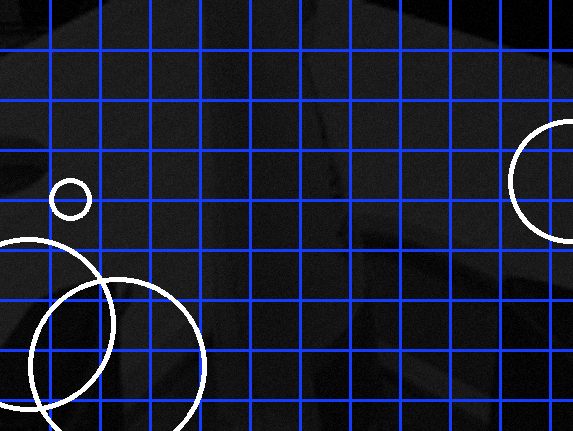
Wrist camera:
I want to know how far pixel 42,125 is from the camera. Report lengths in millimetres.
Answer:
The depth of pixel 42,125 is 422 millimetres.
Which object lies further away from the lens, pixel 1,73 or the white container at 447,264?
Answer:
As for pixel 1,73 and the white container at 447,264, the farther away is pixel 1,73.
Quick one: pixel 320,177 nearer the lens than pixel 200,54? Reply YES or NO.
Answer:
YES
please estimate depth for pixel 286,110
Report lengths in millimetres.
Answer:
From the lens, pixel 286,110 is about 120 millimetres away.
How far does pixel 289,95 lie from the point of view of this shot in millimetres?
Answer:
The range from the camera to pixel 289,95 is 120 millimetres.
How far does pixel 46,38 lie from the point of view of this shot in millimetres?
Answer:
The estimated depth of pixel 46,38 from the camera is 496 millimetres.
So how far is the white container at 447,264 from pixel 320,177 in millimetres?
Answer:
The straight-line distance between the white container at 447,264 and pixel 320,177 is 65 millimetres.
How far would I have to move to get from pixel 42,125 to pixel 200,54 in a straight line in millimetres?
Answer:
distance from pixel 42,125 to pixel 200,54 is roughly 106 millimetres
